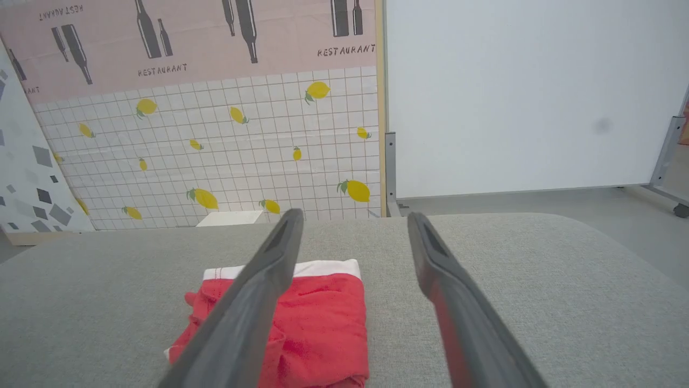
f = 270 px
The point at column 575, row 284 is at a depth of 29 cm.
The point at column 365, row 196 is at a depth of 98 cm.
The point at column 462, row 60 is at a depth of 91 cm.
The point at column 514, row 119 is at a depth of 98 cm.
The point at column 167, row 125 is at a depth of 92 cm.
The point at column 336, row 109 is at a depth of 86 cm.
